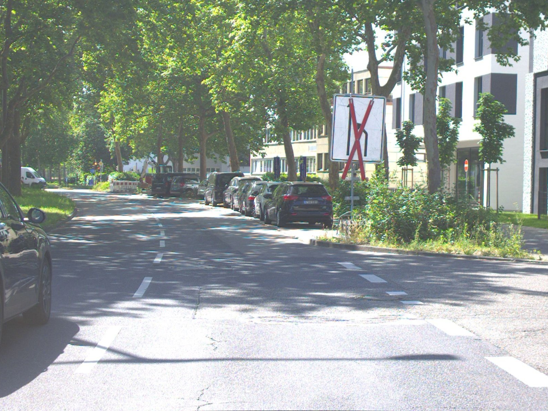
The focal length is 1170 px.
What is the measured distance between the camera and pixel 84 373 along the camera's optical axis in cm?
937

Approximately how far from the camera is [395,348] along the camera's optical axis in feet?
36.0

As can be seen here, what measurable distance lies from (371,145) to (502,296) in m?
12.6

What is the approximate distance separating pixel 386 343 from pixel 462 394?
2735mm

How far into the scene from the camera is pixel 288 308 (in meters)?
14.3

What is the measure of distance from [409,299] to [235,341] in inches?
184

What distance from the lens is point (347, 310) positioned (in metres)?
14.1

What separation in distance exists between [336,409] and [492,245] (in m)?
16.0

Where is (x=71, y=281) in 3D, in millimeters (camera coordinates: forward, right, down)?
(17556, -3017, 1128)

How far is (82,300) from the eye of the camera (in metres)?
15.0

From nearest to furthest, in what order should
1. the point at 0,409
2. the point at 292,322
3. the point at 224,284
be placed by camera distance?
the point at 0,409 < the point at 292,322 < the point at 224,284

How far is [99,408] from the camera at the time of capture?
7950mm

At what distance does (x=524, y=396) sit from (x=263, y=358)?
261 centimetres

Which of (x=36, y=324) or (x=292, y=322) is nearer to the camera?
(x=36, y=324)

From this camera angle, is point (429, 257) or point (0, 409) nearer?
point (0, 409)

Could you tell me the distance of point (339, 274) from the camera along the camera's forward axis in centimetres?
1896

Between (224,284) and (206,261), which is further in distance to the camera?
(206,261)

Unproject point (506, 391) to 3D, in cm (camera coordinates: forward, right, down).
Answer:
(862, 171, 136)

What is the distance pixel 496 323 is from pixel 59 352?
4957 millimetres

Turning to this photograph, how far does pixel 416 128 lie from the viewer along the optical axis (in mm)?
64481

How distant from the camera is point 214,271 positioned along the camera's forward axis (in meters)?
19.3

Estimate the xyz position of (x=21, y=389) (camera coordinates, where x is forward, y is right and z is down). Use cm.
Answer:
(867, -186, 135)

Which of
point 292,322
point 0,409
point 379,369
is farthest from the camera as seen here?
point 292,322
